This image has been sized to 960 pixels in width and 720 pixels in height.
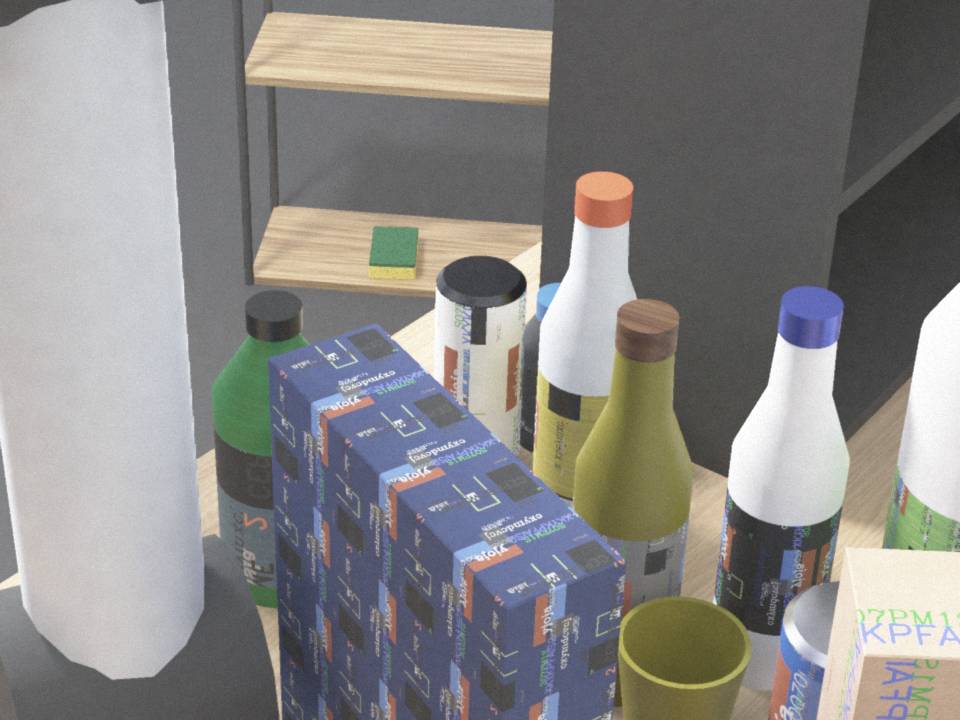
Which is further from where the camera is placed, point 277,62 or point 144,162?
point 277,62

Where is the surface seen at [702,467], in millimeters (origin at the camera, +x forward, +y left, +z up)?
(1267, -137, -66)

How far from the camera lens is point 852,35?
1062 millimetres

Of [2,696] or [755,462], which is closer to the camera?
[2,696]

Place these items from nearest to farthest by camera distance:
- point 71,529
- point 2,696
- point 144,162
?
1. point 144,162
2. point 71,529
3. point 2,696

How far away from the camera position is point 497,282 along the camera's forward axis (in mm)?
1186

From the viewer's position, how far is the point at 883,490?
4.113ft

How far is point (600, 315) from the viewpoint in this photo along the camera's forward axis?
1110mm

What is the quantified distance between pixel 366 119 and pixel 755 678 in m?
1.926

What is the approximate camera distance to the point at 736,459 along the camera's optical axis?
104.7cm

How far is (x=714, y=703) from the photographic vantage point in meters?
1.010

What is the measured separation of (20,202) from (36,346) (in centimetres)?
6.4

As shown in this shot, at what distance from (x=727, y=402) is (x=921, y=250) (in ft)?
0.984

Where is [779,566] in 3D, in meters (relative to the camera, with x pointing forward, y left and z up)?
(1.058, -0.154, -0.106)

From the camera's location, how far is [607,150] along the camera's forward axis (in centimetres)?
119.7

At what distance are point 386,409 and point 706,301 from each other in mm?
378

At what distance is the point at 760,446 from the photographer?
1032 millimetres
